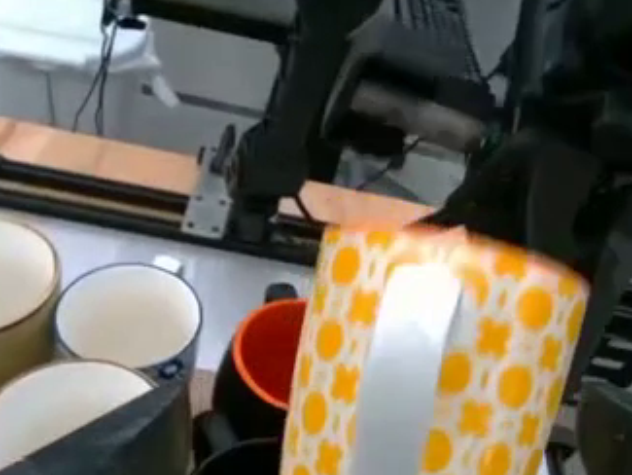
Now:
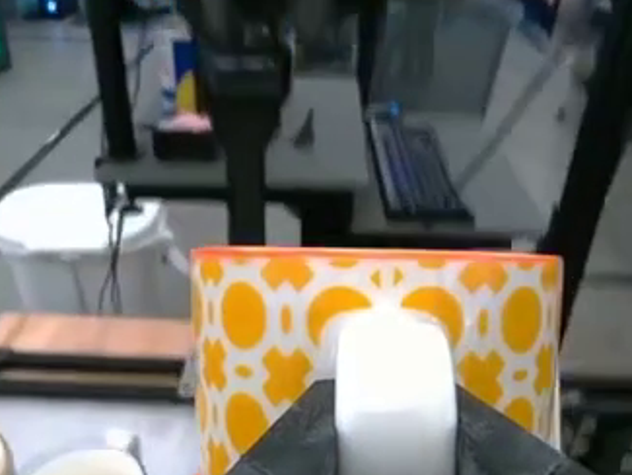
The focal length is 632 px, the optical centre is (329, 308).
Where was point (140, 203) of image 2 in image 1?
[141, 18]
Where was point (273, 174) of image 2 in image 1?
[298, 11]
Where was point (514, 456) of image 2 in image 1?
on the gripper
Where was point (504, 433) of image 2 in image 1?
on the gripper
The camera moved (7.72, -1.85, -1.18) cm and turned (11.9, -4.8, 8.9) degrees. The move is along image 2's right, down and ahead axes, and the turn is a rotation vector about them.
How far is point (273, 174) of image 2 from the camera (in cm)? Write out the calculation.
Same point in image 1: (298, 11)
Lens distortion: small
With the camera's turn undone = (298, 11) rotated by (-11.9, 4.8, -8.9) degrees = (319, 163)
Parallax in x = 319 − 273 = 46 px
Pixels from centre = 319 − 329 = -10 px
Depth = (focal length × move right − pixels from centre × move ahead) / parallax = (632 × 7.72 − (-10) × (-1.18)) / 46 = (4879.04 − 11.8) / 46 = 4867.24 / 46 = 105.8 cm
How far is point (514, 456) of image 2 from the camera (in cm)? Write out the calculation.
Same point in image 1: it moves with the camera, so can't triangulate
Depth by eye ≈ 7.5 cm
